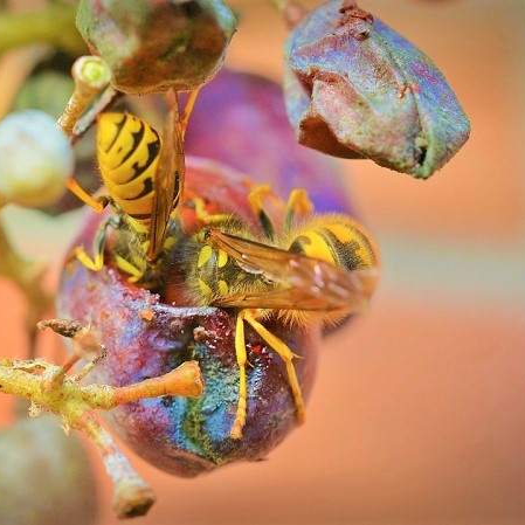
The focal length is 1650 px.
Tell me the width of the grape at (x=178, y=343) in the real world. [inches]
0.6 inches
